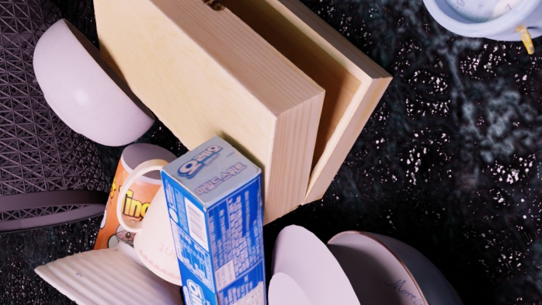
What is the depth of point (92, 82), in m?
0.664
